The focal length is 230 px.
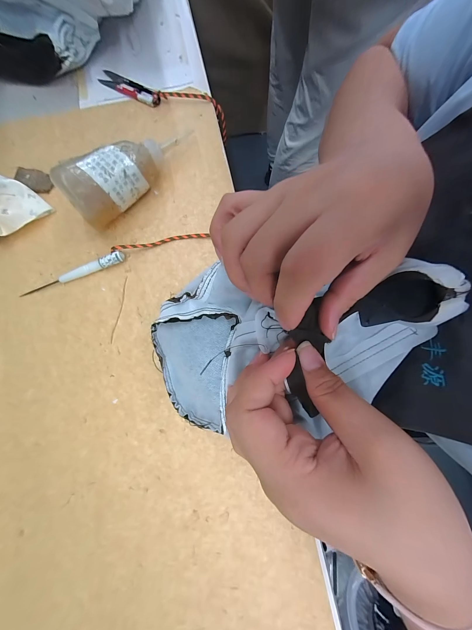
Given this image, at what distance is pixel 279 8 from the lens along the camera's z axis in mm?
610

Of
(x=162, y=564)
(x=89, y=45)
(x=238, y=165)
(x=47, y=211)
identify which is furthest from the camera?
(x=238, y=165)

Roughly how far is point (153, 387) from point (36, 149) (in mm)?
366

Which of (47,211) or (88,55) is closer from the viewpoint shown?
(47,211)

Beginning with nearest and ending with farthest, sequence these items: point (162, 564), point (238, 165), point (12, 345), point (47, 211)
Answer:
point (162, 564) → point (12, 345) → point (47, 211) → point (238, 165)

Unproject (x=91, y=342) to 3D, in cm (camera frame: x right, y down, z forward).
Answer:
(-16.9, 3.2, 27.0)

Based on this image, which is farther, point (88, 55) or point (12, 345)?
point (88, 55)

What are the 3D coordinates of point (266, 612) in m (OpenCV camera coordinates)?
(0.029, 0.280, 0.219)

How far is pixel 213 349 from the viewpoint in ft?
0.613

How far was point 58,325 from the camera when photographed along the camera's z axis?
27.4cm

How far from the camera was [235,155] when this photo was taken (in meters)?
1.312

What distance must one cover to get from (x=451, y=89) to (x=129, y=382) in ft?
1.264

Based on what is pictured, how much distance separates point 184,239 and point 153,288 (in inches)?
2.85

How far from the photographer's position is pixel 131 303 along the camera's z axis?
0.277 m

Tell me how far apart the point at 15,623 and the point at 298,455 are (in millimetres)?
354

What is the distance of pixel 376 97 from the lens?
8.47 inches

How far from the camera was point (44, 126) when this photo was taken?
330 mm

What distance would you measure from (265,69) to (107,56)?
82.3cm

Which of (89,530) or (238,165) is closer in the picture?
(89,530)

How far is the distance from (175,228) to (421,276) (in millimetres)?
257

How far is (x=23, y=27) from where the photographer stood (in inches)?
12.94

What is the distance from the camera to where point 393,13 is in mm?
386

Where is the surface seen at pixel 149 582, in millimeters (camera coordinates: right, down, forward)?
(-83, 256, 222)
